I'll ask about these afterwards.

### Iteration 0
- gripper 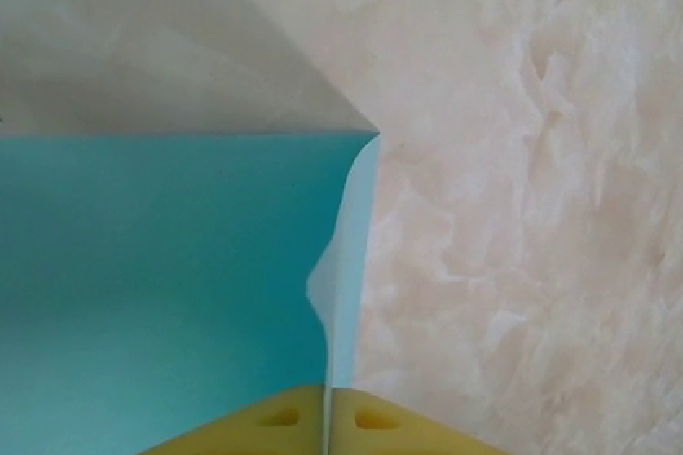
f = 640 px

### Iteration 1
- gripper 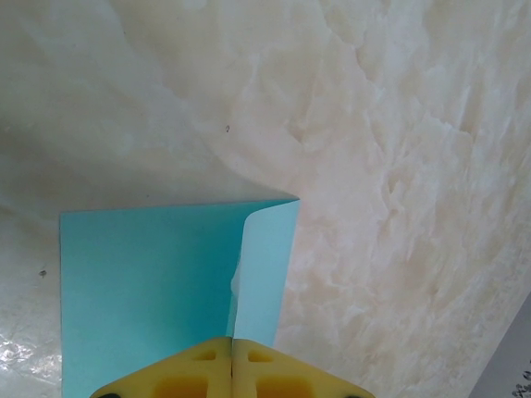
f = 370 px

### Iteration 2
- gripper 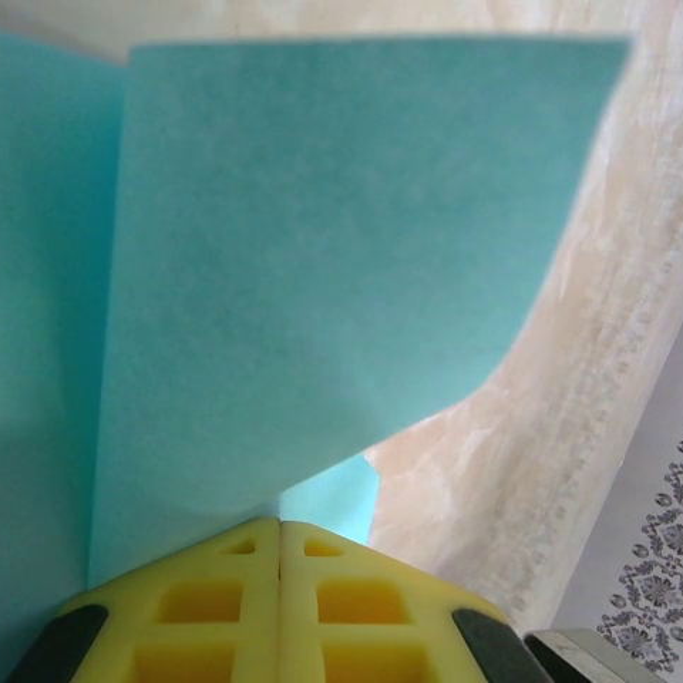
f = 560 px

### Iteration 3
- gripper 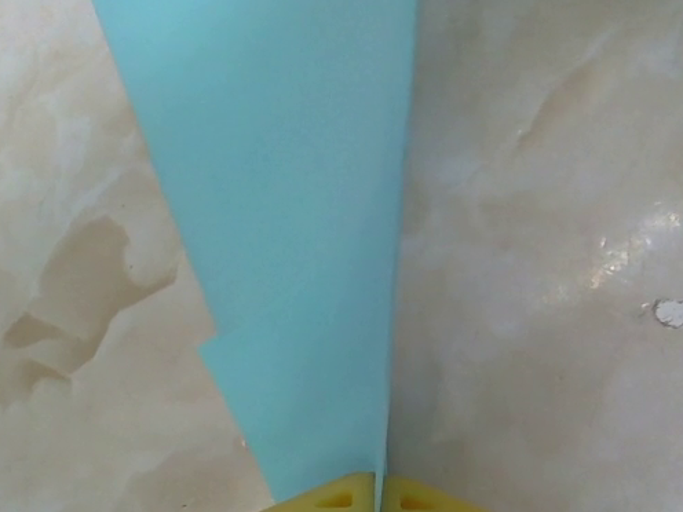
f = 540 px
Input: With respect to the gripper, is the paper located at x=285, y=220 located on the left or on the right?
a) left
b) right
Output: a) left
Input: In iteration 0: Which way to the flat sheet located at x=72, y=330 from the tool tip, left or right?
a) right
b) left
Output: b) left
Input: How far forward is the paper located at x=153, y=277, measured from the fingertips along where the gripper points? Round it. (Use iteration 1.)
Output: 4 cm
